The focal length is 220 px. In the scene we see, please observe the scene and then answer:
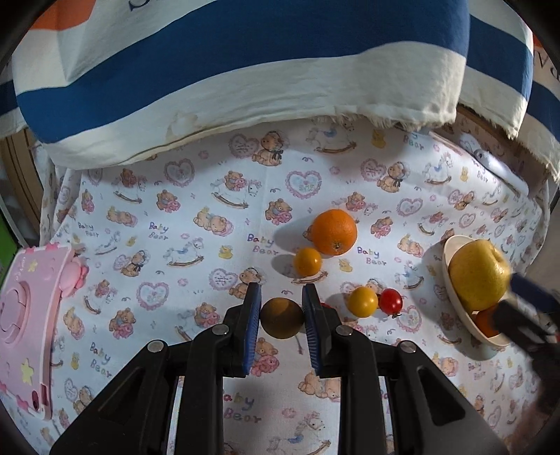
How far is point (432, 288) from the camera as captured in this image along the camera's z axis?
21.5cm

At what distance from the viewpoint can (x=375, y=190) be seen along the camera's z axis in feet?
0.698

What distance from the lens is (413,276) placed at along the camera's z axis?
8.94 inches

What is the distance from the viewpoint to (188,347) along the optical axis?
0.236 ft

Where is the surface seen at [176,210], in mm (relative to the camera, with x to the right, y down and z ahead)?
(-125, -29, 240)

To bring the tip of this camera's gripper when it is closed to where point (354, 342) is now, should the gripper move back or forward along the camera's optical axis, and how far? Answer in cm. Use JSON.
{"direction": "back", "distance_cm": 6.1}

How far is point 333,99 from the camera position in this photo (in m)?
0.122

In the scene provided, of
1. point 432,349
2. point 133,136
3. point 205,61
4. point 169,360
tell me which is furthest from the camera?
point 432,349

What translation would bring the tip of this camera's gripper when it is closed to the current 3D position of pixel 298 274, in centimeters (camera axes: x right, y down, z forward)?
(2.1, 0.8, 8.7)

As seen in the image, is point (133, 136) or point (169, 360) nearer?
point (169, 360)

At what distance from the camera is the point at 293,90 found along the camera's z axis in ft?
0.399

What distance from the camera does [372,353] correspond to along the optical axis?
0.203ft

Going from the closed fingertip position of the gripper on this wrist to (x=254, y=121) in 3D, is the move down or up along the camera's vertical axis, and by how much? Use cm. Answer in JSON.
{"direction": "up", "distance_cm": 11.5}

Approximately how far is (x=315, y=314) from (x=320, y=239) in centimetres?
13.5

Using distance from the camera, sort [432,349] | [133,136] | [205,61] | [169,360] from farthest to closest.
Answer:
[432,349]
[133,136]
[205,61]
[169,360]

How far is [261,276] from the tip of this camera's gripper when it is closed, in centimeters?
8.4

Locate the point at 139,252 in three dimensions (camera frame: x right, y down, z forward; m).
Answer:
(-0.163, 0.022, 0.213)

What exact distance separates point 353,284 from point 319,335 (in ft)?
0.500

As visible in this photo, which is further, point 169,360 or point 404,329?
point 404,329

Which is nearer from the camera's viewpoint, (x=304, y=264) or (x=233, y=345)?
(x=233, y=345)

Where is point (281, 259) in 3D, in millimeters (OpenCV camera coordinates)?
(3, 28, 230)

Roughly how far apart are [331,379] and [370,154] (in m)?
0.208

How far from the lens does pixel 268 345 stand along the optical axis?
162 millimetres

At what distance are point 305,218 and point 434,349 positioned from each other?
0.693ft

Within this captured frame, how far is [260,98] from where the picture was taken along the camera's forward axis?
124 mm

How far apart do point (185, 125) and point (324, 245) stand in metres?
0.172

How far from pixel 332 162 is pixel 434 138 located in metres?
0.140
